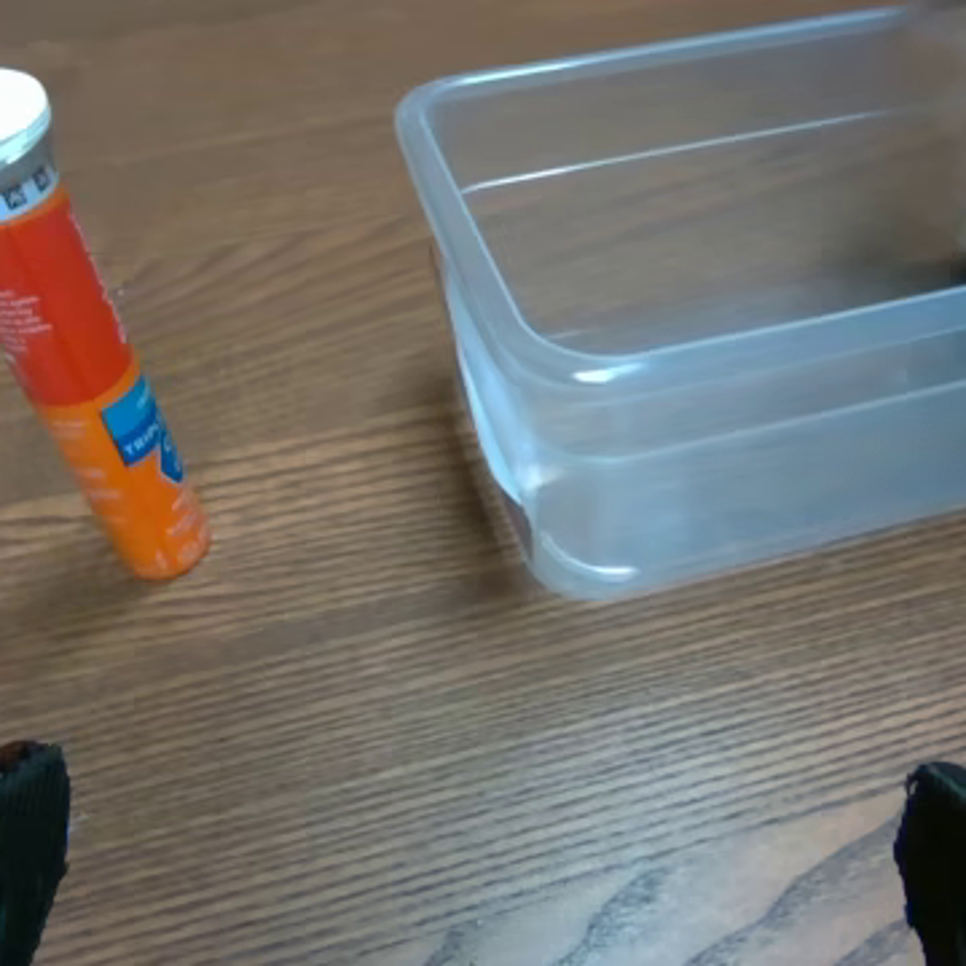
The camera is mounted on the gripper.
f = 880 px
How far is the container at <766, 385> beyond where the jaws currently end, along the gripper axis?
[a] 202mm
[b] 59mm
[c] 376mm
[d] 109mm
[d] 109mm
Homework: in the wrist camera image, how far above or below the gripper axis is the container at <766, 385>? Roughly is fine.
up: 9mm
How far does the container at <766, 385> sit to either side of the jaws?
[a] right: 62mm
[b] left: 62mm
[a] right: 62mm
